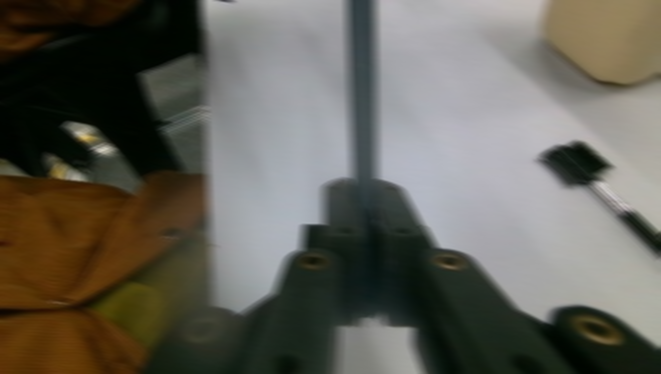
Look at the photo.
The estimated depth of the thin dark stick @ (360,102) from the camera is 3.4 in.
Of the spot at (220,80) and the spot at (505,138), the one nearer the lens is the spot at (505,138).
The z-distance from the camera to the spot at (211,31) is 14.8 in.
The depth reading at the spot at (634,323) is 5.8 in.
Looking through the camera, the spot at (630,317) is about 5.9 in away.
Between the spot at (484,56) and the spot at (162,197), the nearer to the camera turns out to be the spot at (484,56).
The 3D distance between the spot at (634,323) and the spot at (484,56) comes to 7.6 in.
